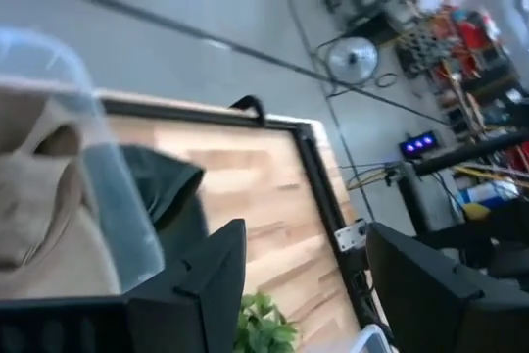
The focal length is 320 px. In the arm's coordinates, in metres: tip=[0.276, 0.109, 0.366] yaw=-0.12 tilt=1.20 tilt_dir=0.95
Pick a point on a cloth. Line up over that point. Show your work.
Cloth: at (38, 256)
Going straight down, the gripper lands at: (4, 337)
Gap right in the picture ≈ -0.025 m, ignoring height (the point only appears right of the landing spot because of the viewpoint)
Gap up in the picture ≈ 0.042 m
Picture right, in the arm's axes = (cos(yaw), sin(yaw)) = (cos(-0.12), sin(-0.12)) = (0.993, -0.120)
Picture up, in the arm's axes = (-sin(yaw), cos(yaw)) = (0.120, 0.993)
Move = gap right * picture right + gap up * picture up = -0.025 * (0.993, -0.120) + 0.042 * (0.120, 0.993) = (-0.020, 0.045) m
Target = tip + move = (0.276, 0.109) + (-0.020, 0.045) = (0.256, 0.154) m
Length of the move = sqrt((-0.020)^2 + 0.045^2) = 0.049 m
Lined up to begin with (within 0.02 m)? 0.049 >= 0.02, so no
